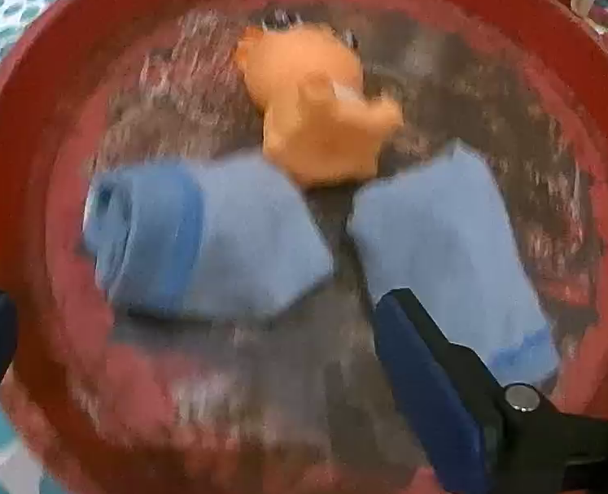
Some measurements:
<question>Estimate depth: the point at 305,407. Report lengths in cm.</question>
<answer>17.0 centimeters</answer>
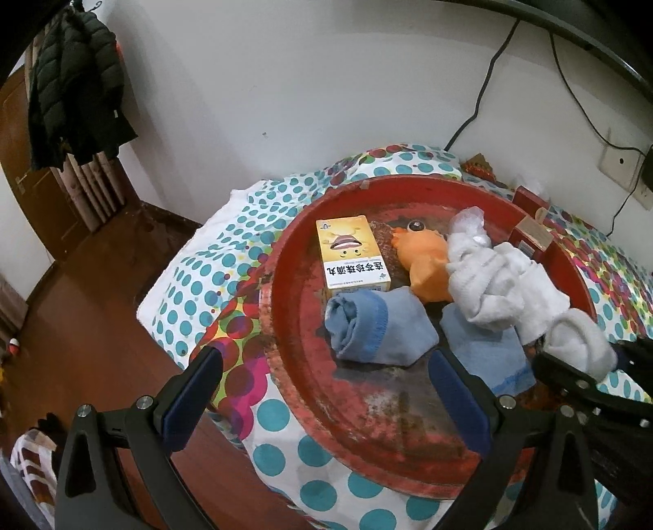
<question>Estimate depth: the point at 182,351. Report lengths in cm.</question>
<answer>34.3 centimeters</answer>
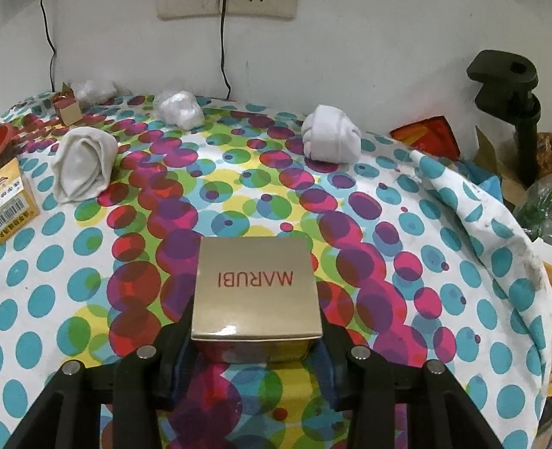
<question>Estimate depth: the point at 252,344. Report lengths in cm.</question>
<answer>8.6 centimeters</answer>
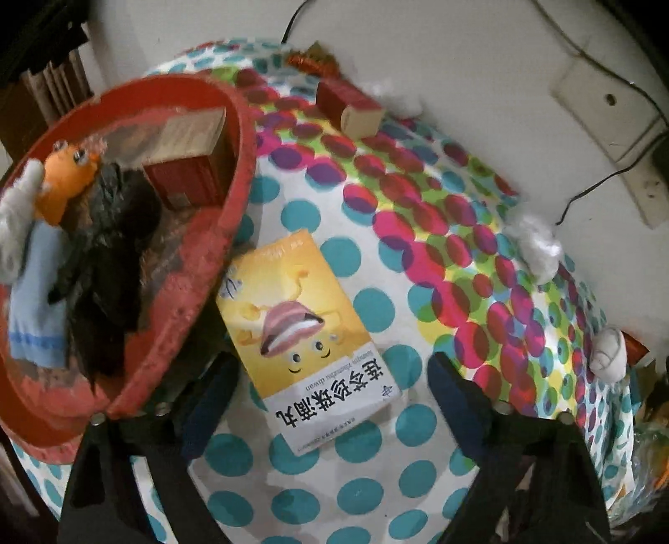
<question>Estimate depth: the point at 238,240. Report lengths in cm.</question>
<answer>13.9 centimeters</answer>
